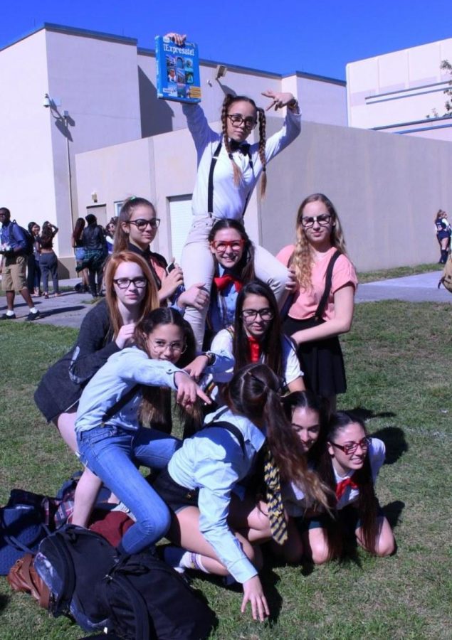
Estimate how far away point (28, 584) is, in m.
3.221
